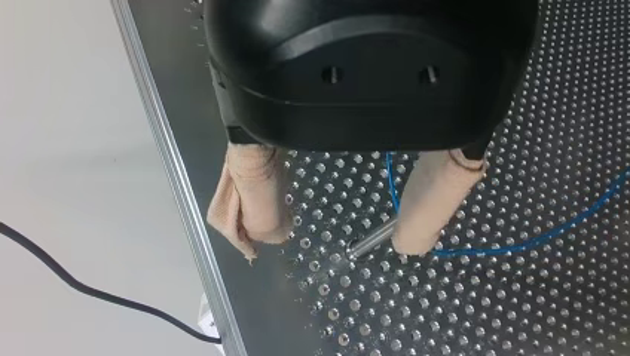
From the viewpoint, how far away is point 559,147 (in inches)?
20.46

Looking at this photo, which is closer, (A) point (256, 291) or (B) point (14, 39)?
(A) point (256, 291)

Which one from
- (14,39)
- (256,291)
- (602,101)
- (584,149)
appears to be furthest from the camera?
(602,101)

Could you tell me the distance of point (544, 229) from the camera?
0.462 m

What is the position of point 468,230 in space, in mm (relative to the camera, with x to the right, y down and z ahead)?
(142, 37, 431)

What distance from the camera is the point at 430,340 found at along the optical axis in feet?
1.227

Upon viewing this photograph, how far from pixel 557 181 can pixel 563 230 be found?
2.30 inches

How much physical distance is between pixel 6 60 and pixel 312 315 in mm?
344

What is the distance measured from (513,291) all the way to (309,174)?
21.8 centimetres

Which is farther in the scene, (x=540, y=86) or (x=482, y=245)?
(x=540, y=86)

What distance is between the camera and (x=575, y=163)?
519 mm

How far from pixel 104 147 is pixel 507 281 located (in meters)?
0.388

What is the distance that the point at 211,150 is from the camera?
374 mm

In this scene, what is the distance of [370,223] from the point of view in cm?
39.7

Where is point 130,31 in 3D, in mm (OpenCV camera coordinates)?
(-167, -141, 398)

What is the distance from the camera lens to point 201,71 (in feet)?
1.319

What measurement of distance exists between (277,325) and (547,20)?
1.806ft

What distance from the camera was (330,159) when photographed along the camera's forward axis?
0.409m

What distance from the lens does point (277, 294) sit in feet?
1.130

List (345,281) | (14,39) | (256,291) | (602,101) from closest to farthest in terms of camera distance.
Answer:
(256,291)
(345,281)
(14,39)
(602,101)

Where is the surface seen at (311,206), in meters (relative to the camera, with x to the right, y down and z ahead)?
(-0.008, 0.013, 0.383)

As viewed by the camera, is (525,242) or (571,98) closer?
(525,242)

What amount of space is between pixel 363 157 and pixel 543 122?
0.249 m
